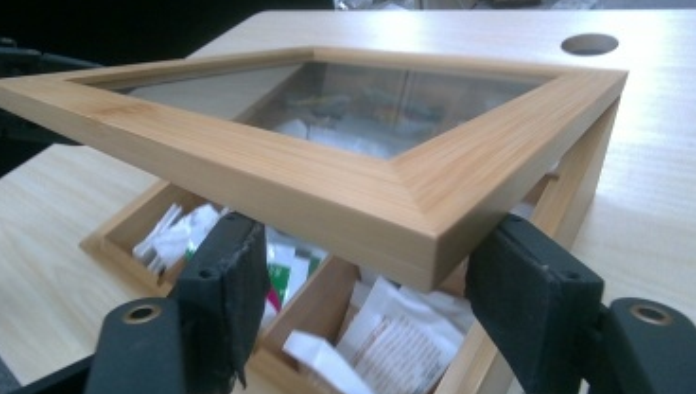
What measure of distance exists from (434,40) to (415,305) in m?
0.407

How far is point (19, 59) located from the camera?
255 millimetres

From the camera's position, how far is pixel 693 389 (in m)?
0.052

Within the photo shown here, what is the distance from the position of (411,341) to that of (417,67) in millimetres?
188

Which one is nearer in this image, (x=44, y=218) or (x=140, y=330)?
(x=140, y=330)

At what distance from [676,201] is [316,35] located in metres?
0.478

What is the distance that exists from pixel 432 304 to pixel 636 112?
270 millimetres

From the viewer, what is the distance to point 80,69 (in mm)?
267

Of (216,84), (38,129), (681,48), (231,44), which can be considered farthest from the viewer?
(231,44)

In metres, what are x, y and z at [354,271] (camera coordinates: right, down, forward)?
(0.003, 0.037, 0.202)

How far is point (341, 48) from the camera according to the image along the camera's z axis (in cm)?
33.8

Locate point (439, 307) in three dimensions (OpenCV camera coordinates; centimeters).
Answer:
(3.9, 4.7, 17.7)

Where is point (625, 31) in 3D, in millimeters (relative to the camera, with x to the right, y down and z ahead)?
(279, -167, 428)

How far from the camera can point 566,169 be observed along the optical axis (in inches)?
7.81

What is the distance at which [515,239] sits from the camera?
0.265 feet

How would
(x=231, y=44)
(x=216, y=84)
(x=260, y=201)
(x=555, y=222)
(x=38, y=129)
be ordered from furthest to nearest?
(x=231, y=44) > (x=216, y=84) > (x=38, y=129) > (x=555, y=222) > (x=260, y=201)

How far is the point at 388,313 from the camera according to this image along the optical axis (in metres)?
0.188

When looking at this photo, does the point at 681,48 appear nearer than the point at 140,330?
No

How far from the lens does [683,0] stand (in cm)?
177.2

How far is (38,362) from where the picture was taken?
271 millimetres

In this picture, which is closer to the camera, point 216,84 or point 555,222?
point 555,222

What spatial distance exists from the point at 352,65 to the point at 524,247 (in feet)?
0.879

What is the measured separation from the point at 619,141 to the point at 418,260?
1.038 ft
